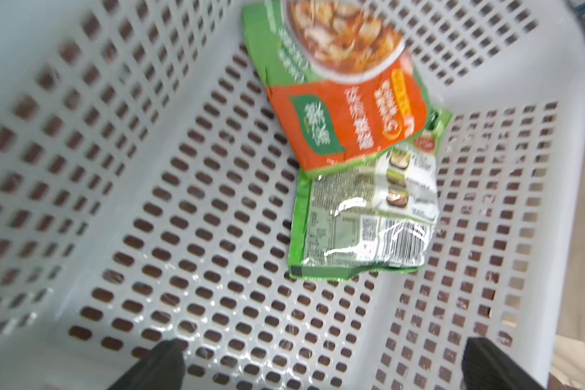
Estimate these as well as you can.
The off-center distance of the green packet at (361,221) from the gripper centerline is 1 inch right.
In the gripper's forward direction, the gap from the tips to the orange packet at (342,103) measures 6 inches.
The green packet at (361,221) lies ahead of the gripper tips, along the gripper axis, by 5 inches.
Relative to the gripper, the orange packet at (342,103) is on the right.
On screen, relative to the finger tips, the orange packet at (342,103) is higher.
